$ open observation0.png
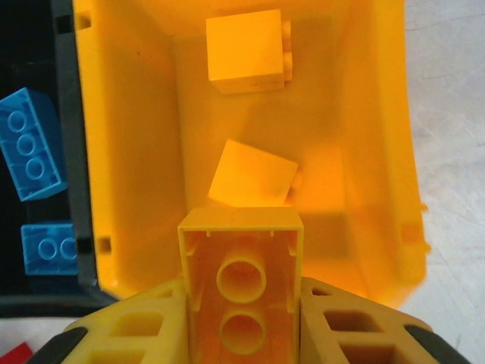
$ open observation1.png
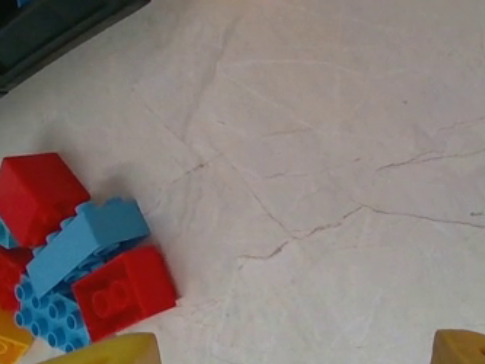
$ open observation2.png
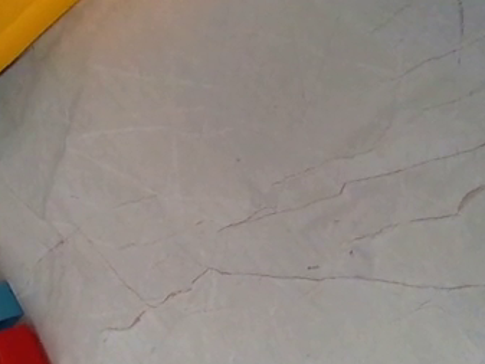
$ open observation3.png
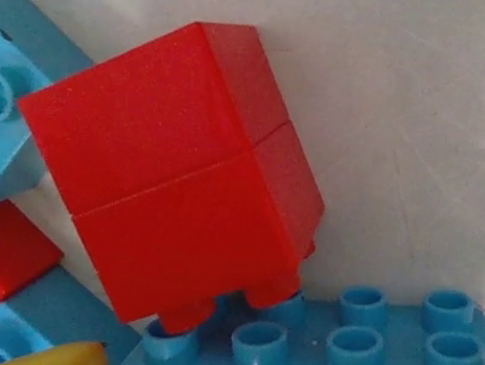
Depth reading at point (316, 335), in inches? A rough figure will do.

4

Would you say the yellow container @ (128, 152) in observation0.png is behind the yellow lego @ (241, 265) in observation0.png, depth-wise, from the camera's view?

Yes

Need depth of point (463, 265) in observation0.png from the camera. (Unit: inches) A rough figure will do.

7

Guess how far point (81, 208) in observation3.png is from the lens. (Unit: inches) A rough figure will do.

3

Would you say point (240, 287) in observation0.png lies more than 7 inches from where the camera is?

No

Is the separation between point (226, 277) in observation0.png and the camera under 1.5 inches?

No

